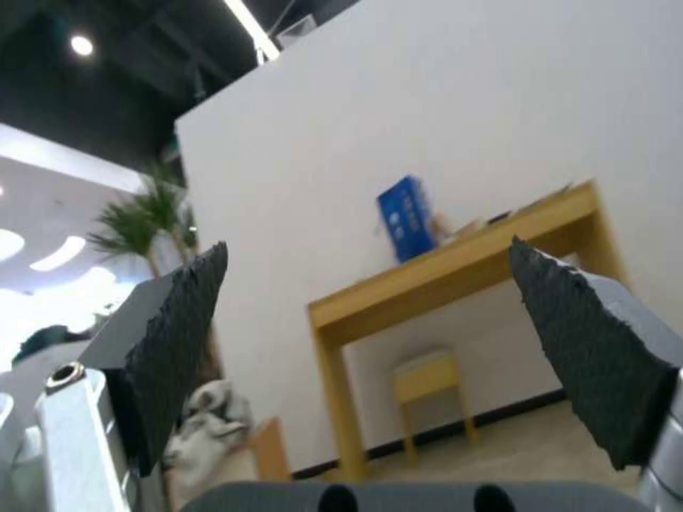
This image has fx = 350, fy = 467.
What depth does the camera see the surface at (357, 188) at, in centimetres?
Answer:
210.8 centimetres
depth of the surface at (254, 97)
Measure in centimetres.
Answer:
231.0 centimetres
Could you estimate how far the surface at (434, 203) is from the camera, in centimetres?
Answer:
201.7 centimetres
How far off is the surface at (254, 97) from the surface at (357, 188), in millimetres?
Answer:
859 millimetres
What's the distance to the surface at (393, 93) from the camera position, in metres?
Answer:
2.085 metres
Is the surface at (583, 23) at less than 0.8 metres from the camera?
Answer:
nope
